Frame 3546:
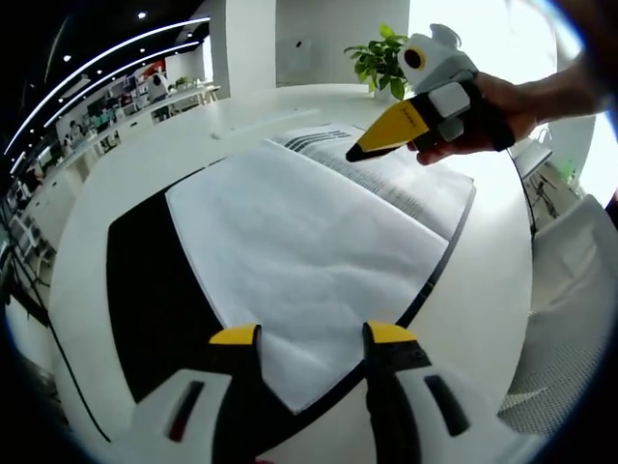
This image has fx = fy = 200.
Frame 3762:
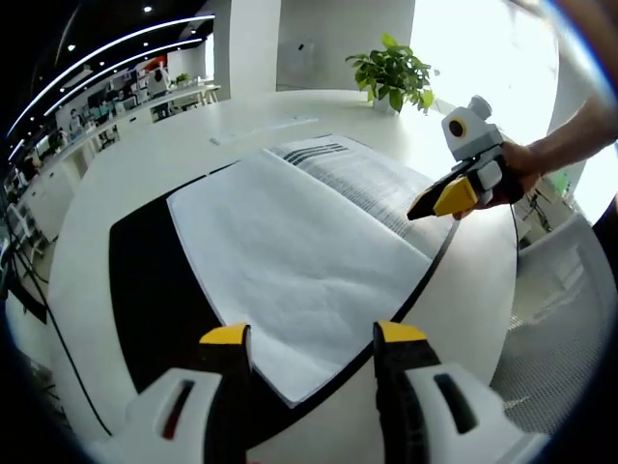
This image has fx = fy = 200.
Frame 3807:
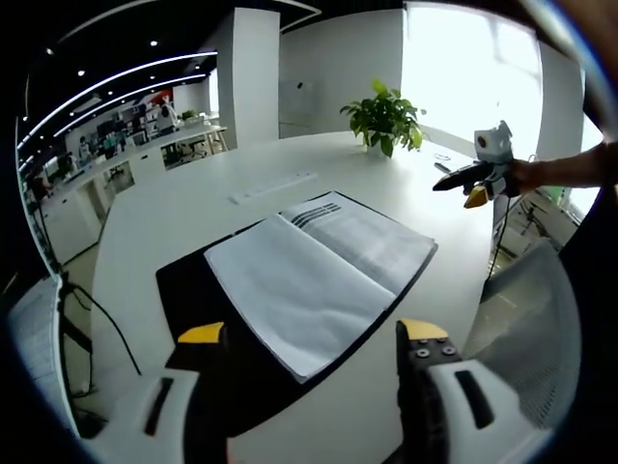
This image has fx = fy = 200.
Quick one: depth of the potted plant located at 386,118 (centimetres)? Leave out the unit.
74
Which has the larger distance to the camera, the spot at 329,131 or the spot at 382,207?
spot at 329,131
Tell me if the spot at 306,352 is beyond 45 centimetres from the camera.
No.
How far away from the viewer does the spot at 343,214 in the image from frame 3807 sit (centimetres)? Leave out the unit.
45
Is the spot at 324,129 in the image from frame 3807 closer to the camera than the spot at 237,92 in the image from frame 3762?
No.
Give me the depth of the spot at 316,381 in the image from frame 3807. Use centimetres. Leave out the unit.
19
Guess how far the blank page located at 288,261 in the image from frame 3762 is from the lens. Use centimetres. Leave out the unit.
18
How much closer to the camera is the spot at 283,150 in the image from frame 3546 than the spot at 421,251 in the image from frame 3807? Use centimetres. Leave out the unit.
8
